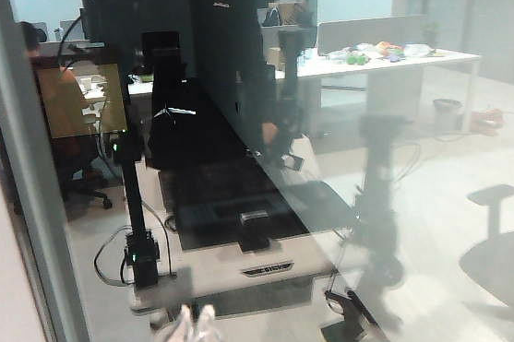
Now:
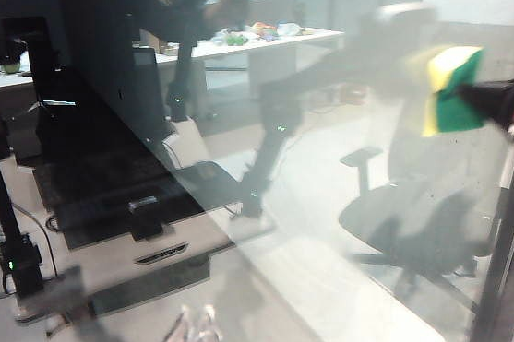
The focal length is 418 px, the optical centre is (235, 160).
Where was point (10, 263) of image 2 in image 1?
[134, 255]
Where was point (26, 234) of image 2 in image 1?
[149, 231]
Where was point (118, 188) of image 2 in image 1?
[230, 198]
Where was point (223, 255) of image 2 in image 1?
[327, 281]
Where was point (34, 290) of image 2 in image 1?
[150, 284]
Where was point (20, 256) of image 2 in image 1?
[143, 250]
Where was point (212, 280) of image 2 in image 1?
[313, 305]
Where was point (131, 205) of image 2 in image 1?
[242, 216]
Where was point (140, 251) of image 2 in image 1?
[246, 262]
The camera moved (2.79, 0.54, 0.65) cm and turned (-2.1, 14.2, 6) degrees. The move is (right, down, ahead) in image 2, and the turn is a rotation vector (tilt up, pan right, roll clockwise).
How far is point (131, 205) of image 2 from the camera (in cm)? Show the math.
In image 1: (242, 216)
Lens distortion: small
Corrected for the turn = (242, 216) rotated by (2.1, -14.2, -6) degrees = (142, 206)
Parallax in x = 142 - 131 = 11 px
Pixels from centre = 142 - 235 = -93 px
Depth = (focal length * move right - pixels from centre * move ahead) / parallax = (418 * 2.79 - (-93) * 0.65) / 11 = (1166.22 - (-60.45)) / 11 = 1226.67 / 11 = 111.5 cm
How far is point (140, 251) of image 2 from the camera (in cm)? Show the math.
In image 1: (246, 262)
Lens distortion: small
Corrected for the turn = (246, 262) rotated by (2.1, -14.2, -6) degrees = (151, 252)
Parallax in x = 151 - 140 = 11 px
Pixels from centre = 151 - 235 = -84 px
Depth = (focal length * move right - pixels from centre * move ahead) / parallax = (418 * 2.79 - (-84) * 0.65) / 11 = (1166.22 - (-54.6)) / 11 = 1220.82 / 11 = 111.0 cm
